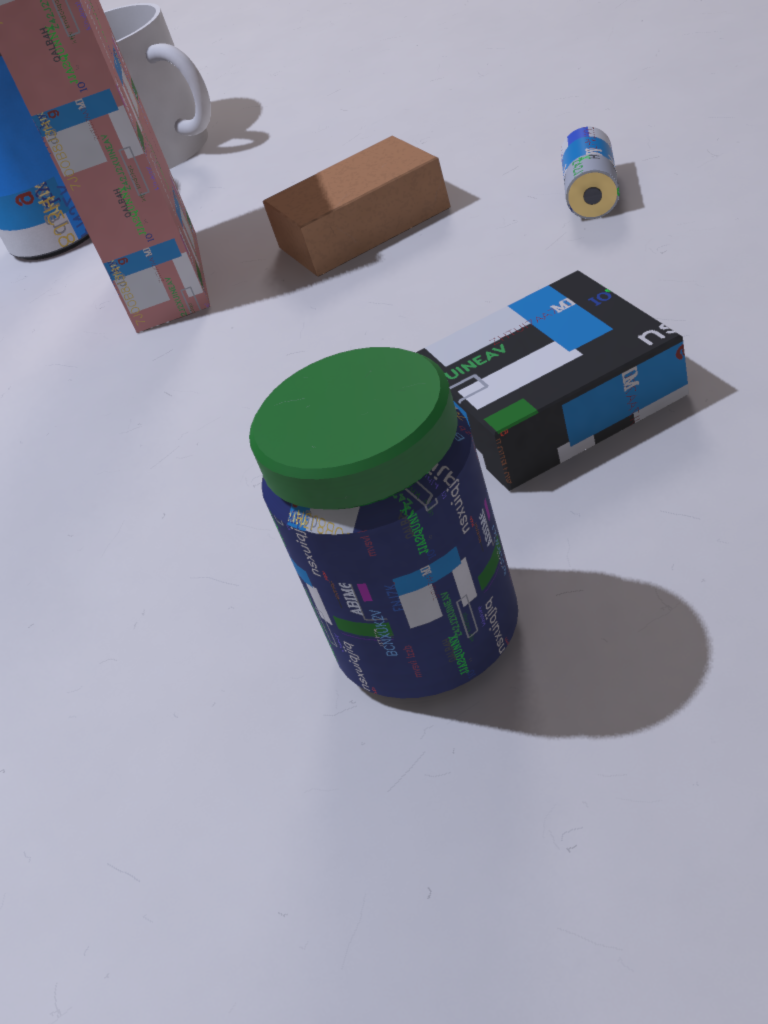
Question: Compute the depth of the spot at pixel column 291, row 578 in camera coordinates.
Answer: Around 41.8 centimetres

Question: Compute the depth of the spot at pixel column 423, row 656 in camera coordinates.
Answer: Around 33.9 centimetres

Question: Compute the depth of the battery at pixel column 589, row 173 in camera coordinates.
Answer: Around 53.8 centimetres

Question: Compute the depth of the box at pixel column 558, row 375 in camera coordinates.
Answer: Around 41.8 centimetres

